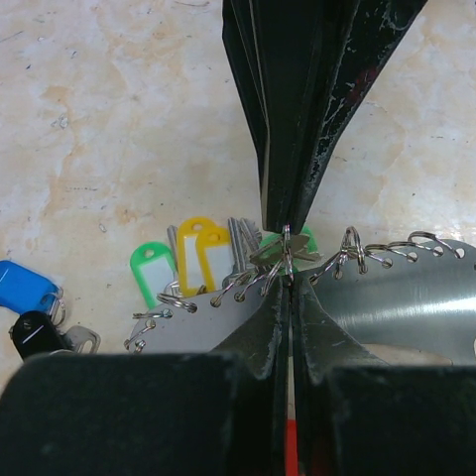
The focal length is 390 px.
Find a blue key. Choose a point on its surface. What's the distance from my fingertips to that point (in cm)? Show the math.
Where the fingertips would meet: pixel (293, 288), depth ≈ 14.9 cm
Blue key: pixel (9, 283), depth ≈ 21.0 cm
Ahead = object depth − fingertip depth = 21.0 − 14.9 = 6.1 cm
Right of the fingertips ≈ -15.5 cm
Down from the fingertips ≈ 0.5 cm
Straight-line distance = √(ahead² + right² + down²) = √(6.1² + (-15.5)² + 0.5²) = 16.7 cm
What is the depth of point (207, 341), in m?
0.154
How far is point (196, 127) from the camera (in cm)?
23.6
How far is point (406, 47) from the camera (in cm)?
23.7
